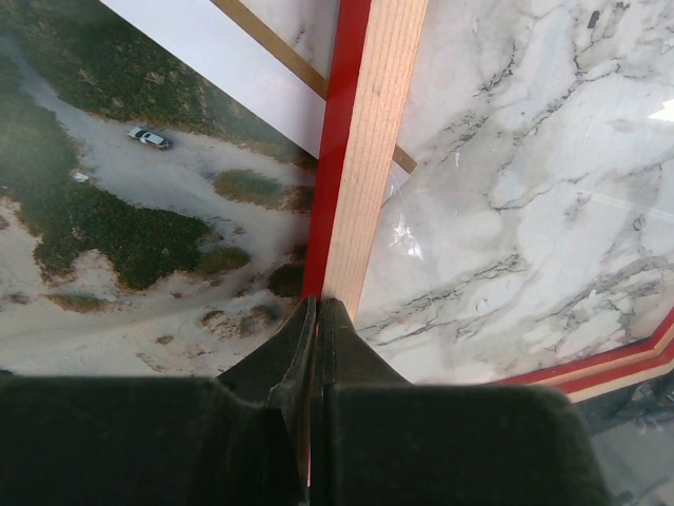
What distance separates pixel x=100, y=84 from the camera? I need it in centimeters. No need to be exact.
10 cm
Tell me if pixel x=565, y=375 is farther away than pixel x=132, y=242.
yes
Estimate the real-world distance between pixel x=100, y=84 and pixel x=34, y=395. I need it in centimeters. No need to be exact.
9 cm
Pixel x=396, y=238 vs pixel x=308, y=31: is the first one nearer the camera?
no
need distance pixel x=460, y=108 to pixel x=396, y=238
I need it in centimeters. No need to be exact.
6 cm
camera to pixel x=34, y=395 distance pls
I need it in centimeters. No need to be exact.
3 cm
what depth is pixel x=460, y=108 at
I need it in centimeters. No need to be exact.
15 cm
